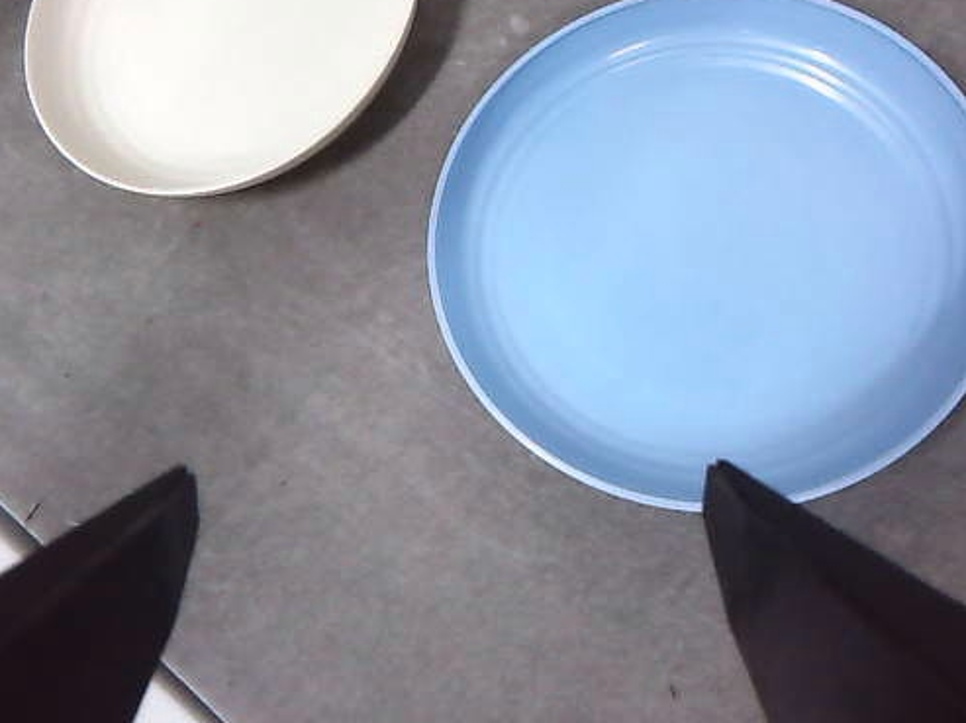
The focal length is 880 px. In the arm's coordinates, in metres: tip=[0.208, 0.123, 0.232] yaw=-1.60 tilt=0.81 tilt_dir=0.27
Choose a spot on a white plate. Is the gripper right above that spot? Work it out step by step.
White plate: at (206, 44)
Where the gripper would land: (625, 591)
Error right in the image ≈ -0.181 m
Error up in the image ≈ 0.248 m
Image right, in the arm's axes = (cos(yaw), sin(yaw)) = (cos(-1.60), sin(-1.60)) = (-0.029, -1.000)
Image up, in the arm's axes = (-sin(yaw), cos(yaw)) = (1.000, -0.029)
Move = error right × image right + error up × image up = -0.181 × (-0.029, -1.000) + 0.248 × (1.000, -0.029) = (0.253, 0.174) m
New position = tip + move = (0.208, 0.123) + (0.253, 0.174) = (0.461, 0.297) m
Length of the move = √(0.253² + 0.174²) = 0.307 m
Lined up (within 0.02 m)? 0.307 ≥ 0.02, so no
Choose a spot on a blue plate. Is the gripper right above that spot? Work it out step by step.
Blue plate: at (724, 224)
Where the gripper would land: (625, 591)
Error right in the image ≈ 0.046 m
Error up in the image ≈ 0.129 m
Image right, in the arm's axes = (cos(yaw), sin(yaw)) = (cos(-1.60), sin(-1.60)) = (-0.029, -1.000)
Image up, in the arm's axes = (-sin(yaw), cos(yaw)) = (1.000, -0.029)
Move = error right × image right + error up × image up = 0.046 × (-0.029, -1.000) + 0.129 × (1.000, -0.029) = (0.128, -0.050) m
New position = tip + move = (0.208, 0.123) + (0.128, -0.050) = (0.336, 0.073) m
Length of the move = √(0.128² + (-0.050)²) = 0.137 m
Lined up (within 0.02 m)? 0.137 ≥ 0.02, so no
